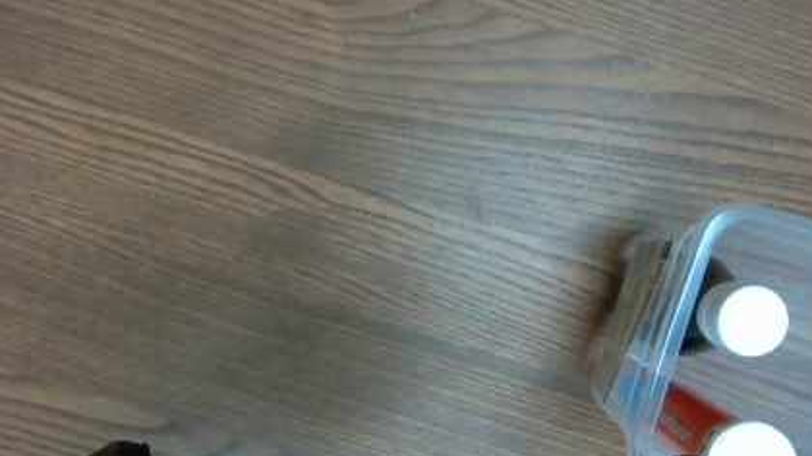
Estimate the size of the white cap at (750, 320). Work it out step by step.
True size ≈ 3.5 cm
Edges: (701, 304), (785, 332)
Size in the image = √((785 - 701)² + (332 - 304)²) = 89 px
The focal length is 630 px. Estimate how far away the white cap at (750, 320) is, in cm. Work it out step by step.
Depth = focal length · true size / size in the image = 630 · 3.5 / 89 = 24.8 cm
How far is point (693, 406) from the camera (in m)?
0.269
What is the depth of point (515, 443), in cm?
37.4
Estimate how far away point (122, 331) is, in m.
0.363
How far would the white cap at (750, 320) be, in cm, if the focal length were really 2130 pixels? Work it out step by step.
Depth = focal length · true size / size in the image = 2130 · 3.5 / 89 = 83.8 cm
